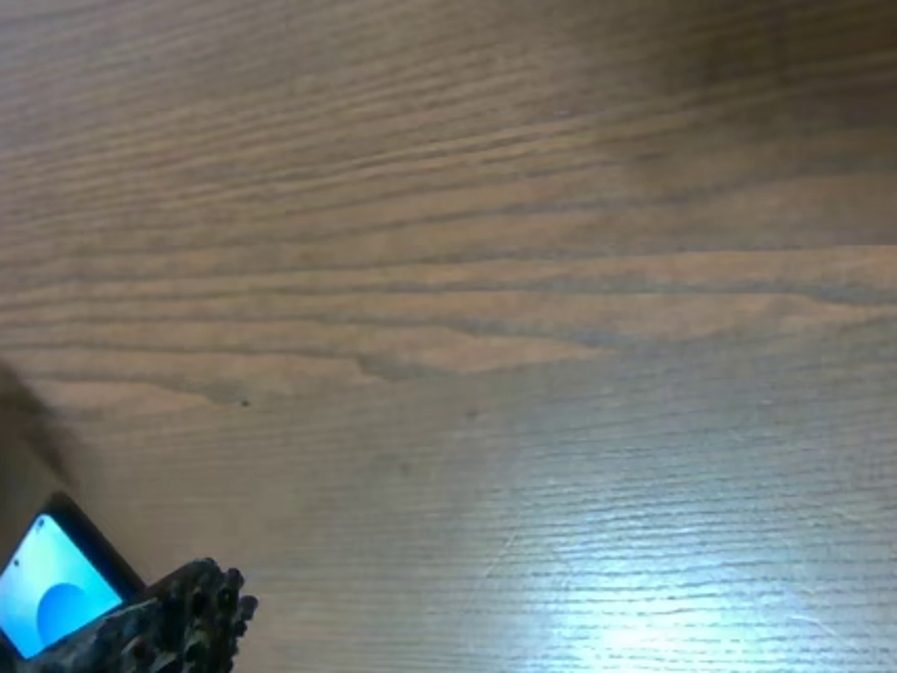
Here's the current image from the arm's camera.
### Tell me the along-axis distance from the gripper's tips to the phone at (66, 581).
17.3 cm.

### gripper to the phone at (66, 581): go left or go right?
Left.

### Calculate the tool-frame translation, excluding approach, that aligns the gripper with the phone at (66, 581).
Left 23.1 cm and down 16.2 cm.

